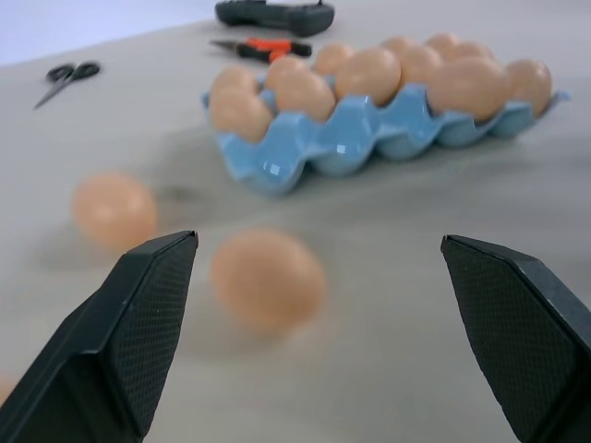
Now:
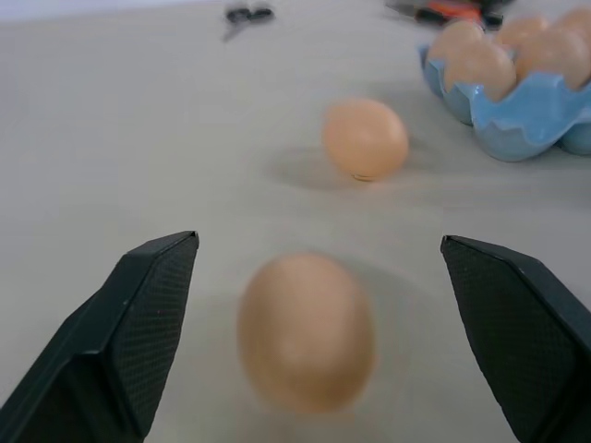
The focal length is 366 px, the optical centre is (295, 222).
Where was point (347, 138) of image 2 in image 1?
[87, 218]
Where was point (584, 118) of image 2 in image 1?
[320, 150]
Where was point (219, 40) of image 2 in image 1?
[31, 107]
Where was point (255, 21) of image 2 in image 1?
[78, 77]
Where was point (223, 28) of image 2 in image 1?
[41, 92]
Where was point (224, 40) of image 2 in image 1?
[36, 106]
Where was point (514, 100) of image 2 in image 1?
[267, 141]
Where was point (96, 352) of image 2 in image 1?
on the gripper
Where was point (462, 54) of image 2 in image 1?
[219, 105]
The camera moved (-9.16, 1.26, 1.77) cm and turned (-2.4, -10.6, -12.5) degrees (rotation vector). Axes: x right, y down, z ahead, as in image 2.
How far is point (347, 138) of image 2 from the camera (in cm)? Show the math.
In image 1: (87, 218)
Lens distortion: small
Corrected for the turn = (87, 218) rotated by (2.4, 10.6, 12.5) degrees = (175, 169)
Parallax in x = 175 - 347 = -172 px
Pixels from centre = 175 - 295 = -120 px
Depth = (focal length * move right - pixels from centre * move ahead) / parallax = (366 * (-9.16) - (-120) * 1.77) / (-172) = (-3352.56 - (-212.4)) / (-172) = -3140.16 / (-172) = 18.3 cm
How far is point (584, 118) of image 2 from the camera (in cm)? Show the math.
In image 1: (320, 150)
Lens distortion: too large to triangulate
Estimated depth: about 19.5 cm
